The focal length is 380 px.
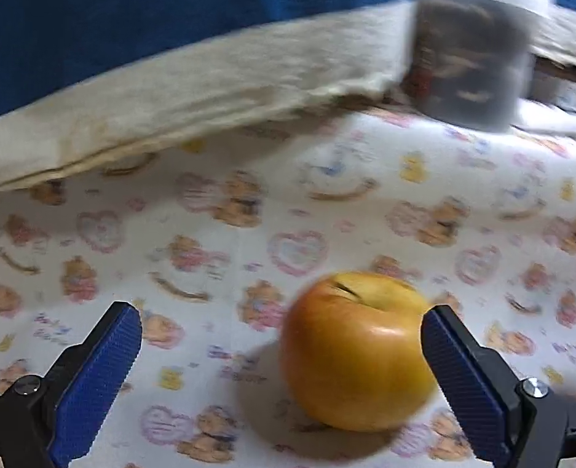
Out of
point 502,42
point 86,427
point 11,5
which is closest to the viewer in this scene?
point 86,427

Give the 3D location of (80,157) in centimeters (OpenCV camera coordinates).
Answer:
(-10.1, -3.5, 16.1)

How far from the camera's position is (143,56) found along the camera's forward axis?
15.2 centimetres

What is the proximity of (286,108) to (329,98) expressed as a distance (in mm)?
24

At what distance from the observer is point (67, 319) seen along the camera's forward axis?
233mm

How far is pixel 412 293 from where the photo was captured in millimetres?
192

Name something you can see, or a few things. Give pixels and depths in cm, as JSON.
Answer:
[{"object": "apple", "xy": [356, 352], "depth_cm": 15.6}]

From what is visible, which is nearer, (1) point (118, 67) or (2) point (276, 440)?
(1) point (118, 67)

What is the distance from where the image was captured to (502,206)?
22.9 cm

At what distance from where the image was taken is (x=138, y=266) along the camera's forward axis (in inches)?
9.50

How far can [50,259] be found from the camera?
0.235 metres

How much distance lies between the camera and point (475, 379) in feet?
0.260

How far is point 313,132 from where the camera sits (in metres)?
0.209

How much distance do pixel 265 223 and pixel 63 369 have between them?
6.73 inches

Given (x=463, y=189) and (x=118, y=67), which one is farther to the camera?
(x=463, y=189)

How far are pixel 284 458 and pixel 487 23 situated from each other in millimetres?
277

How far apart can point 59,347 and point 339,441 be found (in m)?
0.184

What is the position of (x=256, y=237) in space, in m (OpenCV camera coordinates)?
(-0.020, 0.002, 0.240)
